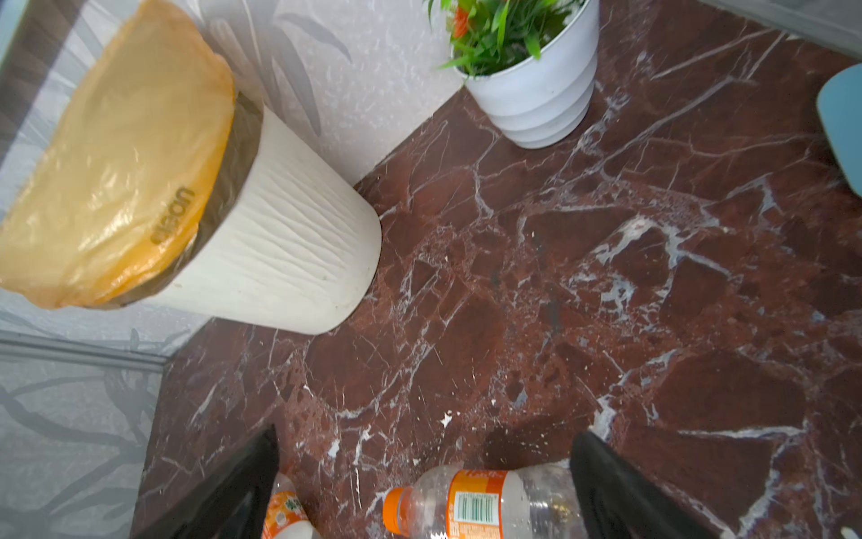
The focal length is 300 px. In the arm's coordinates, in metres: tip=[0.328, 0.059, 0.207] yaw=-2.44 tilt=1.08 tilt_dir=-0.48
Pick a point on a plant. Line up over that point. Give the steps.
Plant: pixel (501, 32)
Spot straight below the gripper: (562, 443)
Error right in the image: about 0.044 m, ignoring height (the point only appears left of the landing spot because of the viewpoint)
Error up in the image: about 0.252 m
Image right, in the arm's axes = (cos(yaw), sin(yaw)) = (cos(-2.44), sin(-2.44)) = (-0.764, -0.645)
Image up, in the arm's axes = (-sin(yaw), cos(yaw)) = (0.645, -0.764)
Move = error right * image right + error up * image up = 0.044 * (-0.764, -0.645) + 0.252 * (0.645, -0.764) = (0.129, -0.221) m
New position = tip + move = (0.328, 0.059) + (0.129, -0.221) = (0.457, -0.162) m
Length of the move = sqrt(0.129^2 + (-0.221)^2) = 0.256 m
Lined up before moving (within 0.02 m)? 0.256 >= 0.02, so no
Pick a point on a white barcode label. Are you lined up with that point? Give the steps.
White barcode label: pixel (477, 508)
Spot straight below the gripper: (562, 443)
Error right in the image: about -0.050 m
Error up in the image: about -0.036 m
Image right, in the arm's axes = (cos(yaw), sin(yaw)) = (cos(-2.44), sin(-2.44)) = (-0.764, -0.645)
Image up, in the arm's axes = (-sin(yaw), cos(yaw)) = (0.645, -0.764)
Move = error right * image right + error up * image up = -0.050 * (-0.764, -0.645) + (-0.036) * (0.645, -0.764) = (0.015, 0.060) m
New position = tip + move = (0.328, 0.059) + (0.015, 0.060) = (0.343, 0.119) m
Length of the move = sqrt(0.015^2 + 0.060^2) = 0.062 m
Lined up (within 0.02 m)? 0.062 >= 0.02, so no
